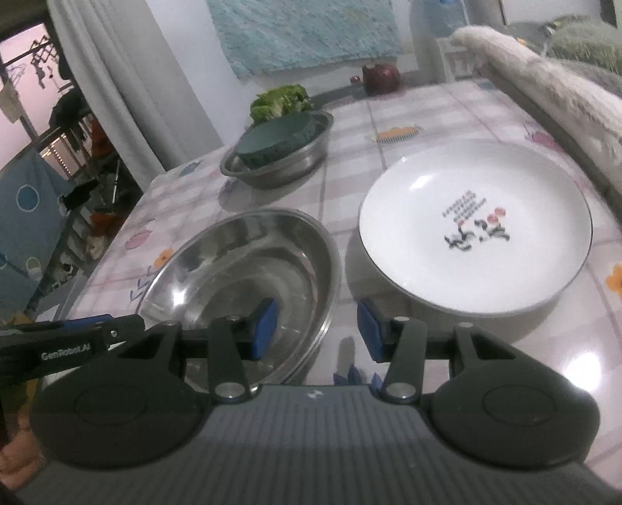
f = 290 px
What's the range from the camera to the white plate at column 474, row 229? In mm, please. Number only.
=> 204
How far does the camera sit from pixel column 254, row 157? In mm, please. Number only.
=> 347
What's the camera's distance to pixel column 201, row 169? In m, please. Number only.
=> 0.565
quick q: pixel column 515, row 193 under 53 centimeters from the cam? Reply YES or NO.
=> YES
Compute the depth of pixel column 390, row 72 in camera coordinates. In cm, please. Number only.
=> 58.5
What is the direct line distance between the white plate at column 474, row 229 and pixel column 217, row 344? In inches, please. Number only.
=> 8.0
